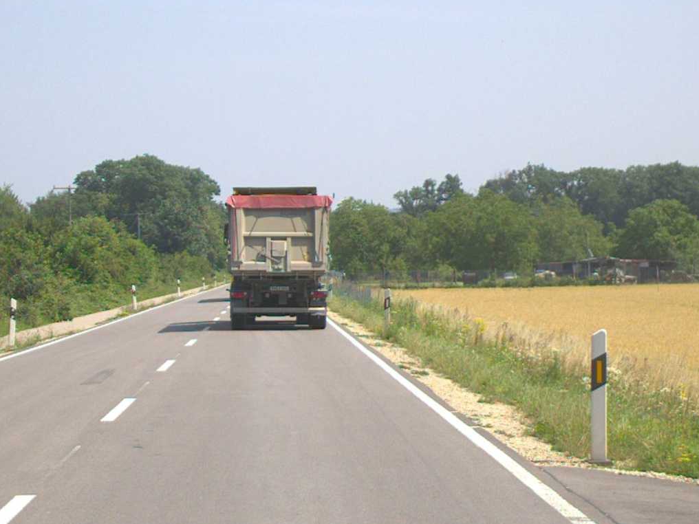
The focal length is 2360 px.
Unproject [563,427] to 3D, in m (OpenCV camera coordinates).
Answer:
(2.00, 1.53, 22.07)

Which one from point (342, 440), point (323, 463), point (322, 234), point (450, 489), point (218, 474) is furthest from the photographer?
point (322, 234)

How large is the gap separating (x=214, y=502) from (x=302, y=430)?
6697 millimetres

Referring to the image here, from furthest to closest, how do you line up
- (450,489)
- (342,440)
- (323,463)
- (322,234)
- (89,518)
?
1. (322,234)
2. (342,440)
3. (323,463)
4. (450,489)
5. (89,518)

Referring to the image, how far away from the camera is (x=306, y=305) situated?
58522mm

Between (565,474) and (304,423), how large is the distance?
600cm

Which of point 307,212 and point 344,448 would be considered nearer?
point 344,448

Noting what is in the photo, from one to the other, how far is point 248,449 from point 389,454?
1.22 meters

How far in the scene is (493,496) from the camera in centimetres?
1562

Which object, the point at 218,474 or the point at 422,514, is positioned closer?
the point at 422,514

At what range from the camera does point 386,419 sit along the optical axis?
76.8 ft

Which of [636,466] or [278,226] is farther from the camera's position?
[278,226]

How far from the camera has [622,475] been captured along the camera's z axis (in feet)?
57.3

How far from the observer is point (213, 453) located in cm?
1918

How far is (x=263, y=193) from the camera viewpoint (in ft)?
193

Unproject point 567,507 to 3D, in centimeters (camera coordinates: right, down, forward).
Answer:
(138, 154, 1493)

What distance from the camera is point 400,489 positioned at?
16073mm

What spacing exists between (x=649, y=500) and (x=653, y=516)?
1.02 metres

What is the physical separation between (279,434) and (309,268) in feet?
121

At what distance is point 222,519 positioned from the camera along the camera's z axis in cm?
1428

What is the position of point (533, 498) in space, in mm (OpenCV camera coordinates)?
(1209, 1547, 15485)

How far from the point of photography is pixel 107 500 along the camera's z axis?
15327 mm

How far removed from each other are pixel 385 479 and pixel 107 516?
318cm
